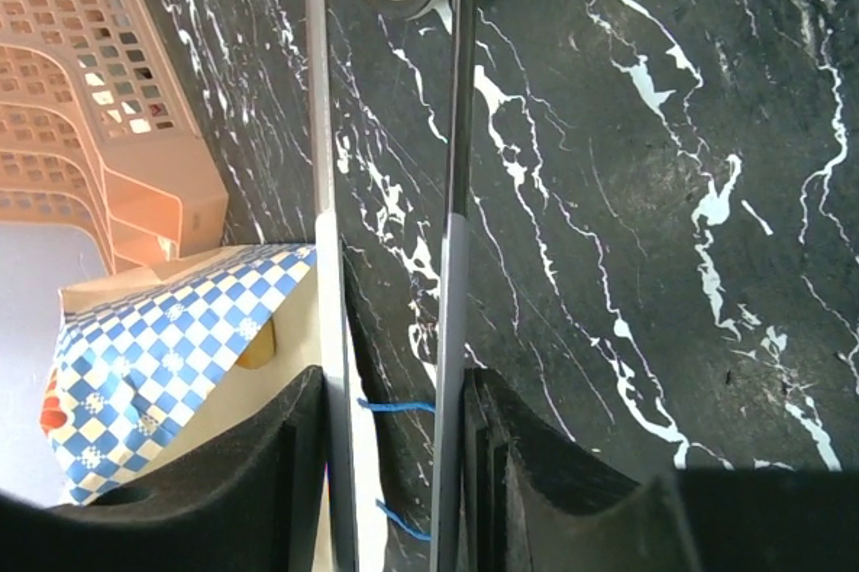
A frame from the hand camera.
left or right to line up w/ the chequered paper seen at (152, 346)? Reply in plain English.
The chequered paper seen at (152, 346) is positioned to the gripper's left.
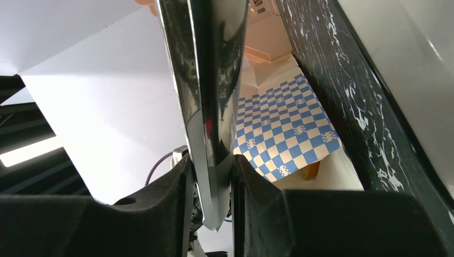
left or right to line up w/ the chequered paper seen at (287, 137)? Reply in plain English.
The chequered paper seen at (287, 137) is positioned to the gripper's right.
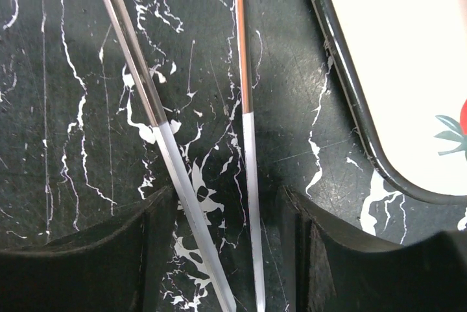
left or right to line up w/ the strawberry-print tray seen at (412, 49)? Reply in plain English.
The strawberry-print tray seen at (412, 49) is positioned to the gripper's right.
